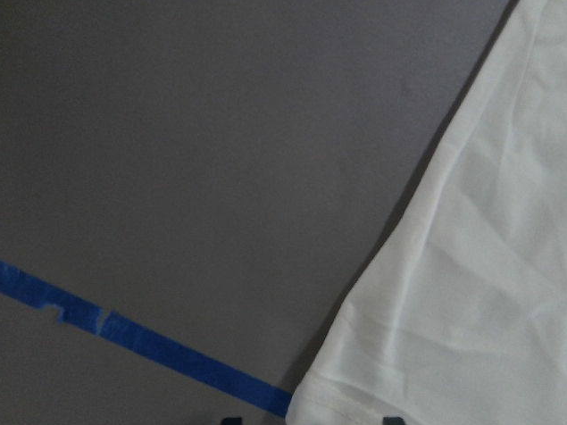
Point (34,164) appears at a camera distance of 0.142 m.
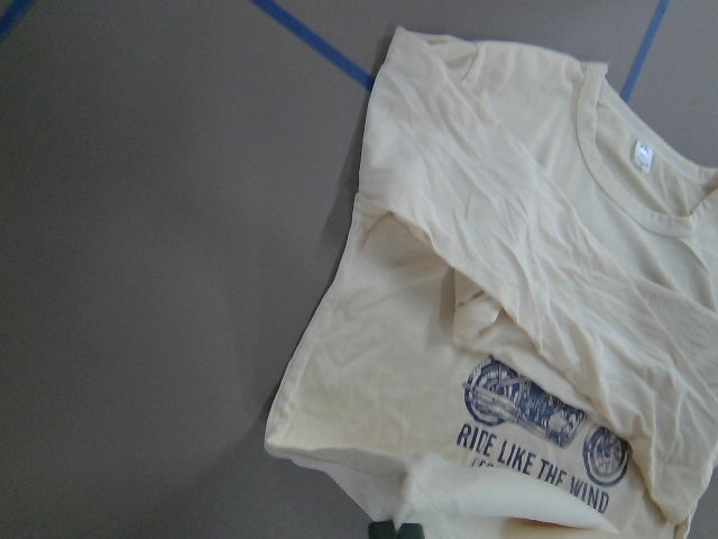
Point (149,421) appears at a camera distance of 0.315 m.
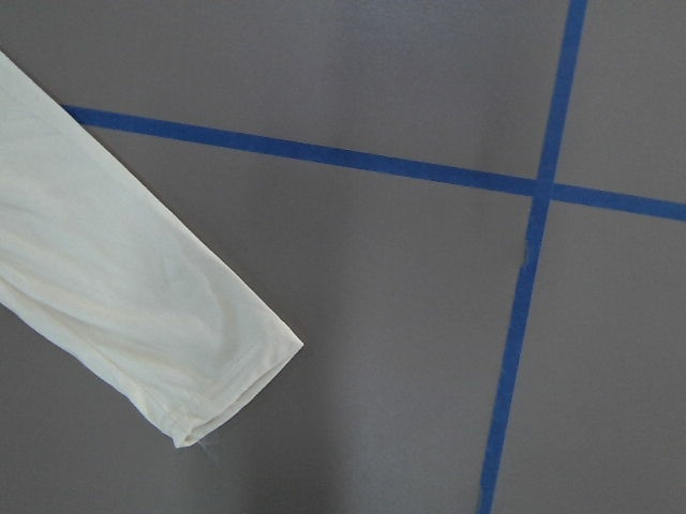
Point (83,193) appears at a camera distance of 0.297 m.
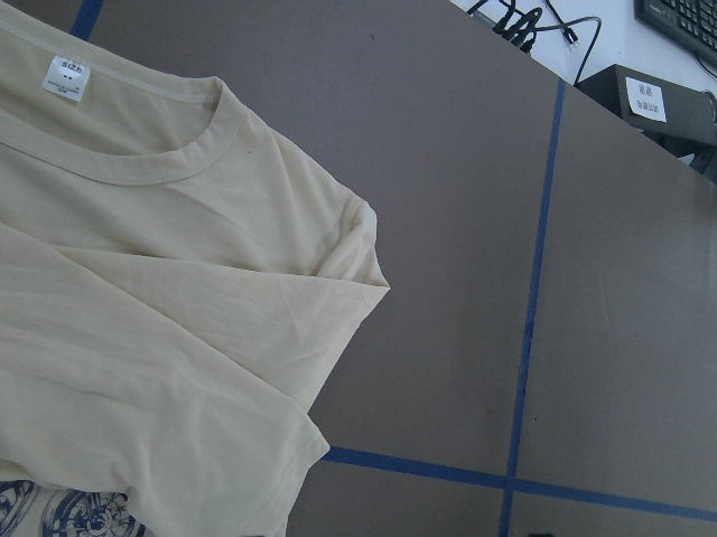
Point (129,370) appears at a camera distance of 0.295 m.
